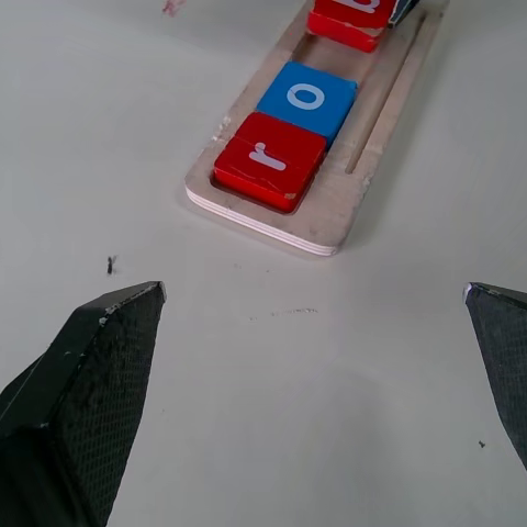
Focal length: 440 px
Query: How much distance separates the camera from the long pale wooden grooved tray at [316, 227]?
Result: ~14.5 centimeters
Query: Is the blue letter block at [307, 98] more than 8 centimeters wide, edge to edge? True or false?
Result: False
Query: Say how far the blue letter block at [307, 98] is from the long pale wooden grooved tray at [316, 227].
Result: ~5.5 centimeters
Query: Depth estimate for the blue letter block at [307, 98], please.
Result: ~16.4 centimeters
